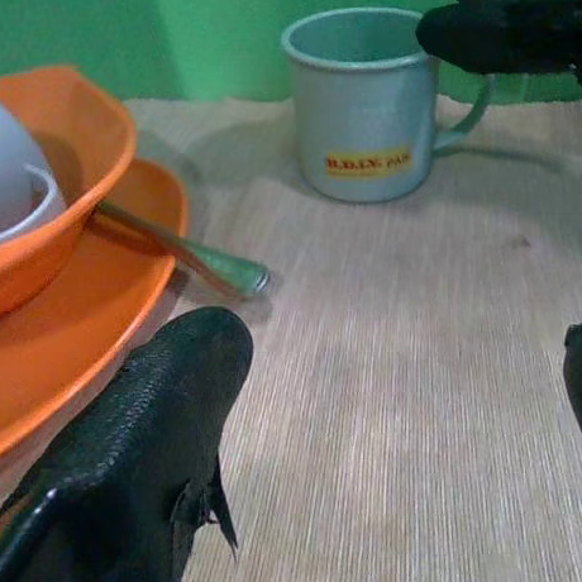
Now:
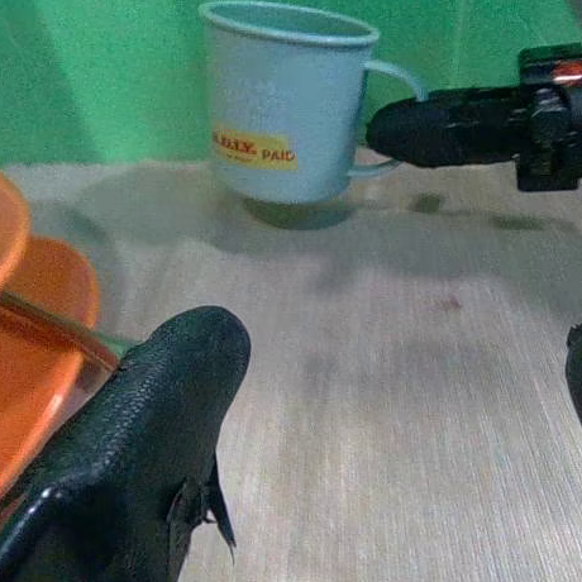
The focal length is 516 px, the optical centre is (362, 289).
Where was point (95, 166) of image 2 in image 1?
[181, 102]
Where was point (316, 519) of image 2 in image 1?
[382, 418]
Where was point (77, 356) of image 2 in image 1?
[169, 262]
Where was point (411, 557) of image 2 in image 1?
[469, 458]
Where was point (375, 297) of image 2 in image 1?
[445, 232]
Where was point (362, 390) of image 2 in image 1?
[429, 312]
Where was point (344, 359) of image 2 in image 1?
[413, 285]
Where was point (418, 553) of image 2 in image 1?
[475, 456]
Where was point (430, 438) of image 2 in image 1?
[493, 359]
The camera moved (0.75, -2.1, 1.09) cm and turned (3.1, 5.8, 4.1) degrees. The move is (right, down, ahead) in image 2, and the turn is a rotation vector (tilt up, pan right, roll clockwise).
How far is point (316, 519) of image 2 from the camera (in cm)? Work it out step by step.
Same point in image 1: (382, 418)
Lens distortion: small
Without the rotation = (382, 418) rotated by (-3.1, -5.8, -4.1) degrees = (340, 448)
Parallax in y = 448 - 519 = -71 px
Pixels from centre = 448 - 289 = 159 px
Depth = (focal length × move down - pixels from centre × move ahead) / parallax = (516 × (-2.1) - 159 × 1.09) / (-71) = (-1083.6 - 173.31) / (-71) = -1256.91 / (-71) = 17.7 cm
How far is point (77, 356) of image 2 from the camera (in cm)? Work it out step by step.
Same point in image 1: (169, 262)
Lens distortion: small
Without the rotation = (169, 262) rotated by (-3.1, -5.8, -4.1) degrees = (107, 306)
Parallax in y = 306 - 356 = -50 px
Pixels from centre = 306 - 289 = 17 px
Depth = (focal length × move down - pixels from centre × move ahead) / parallax = (516 × (-2.1) - 17 × 1.09) / (-50) = (-1083.6 - 18.53) / (-50) = -1102.13 / (-50) = 22.0 cm
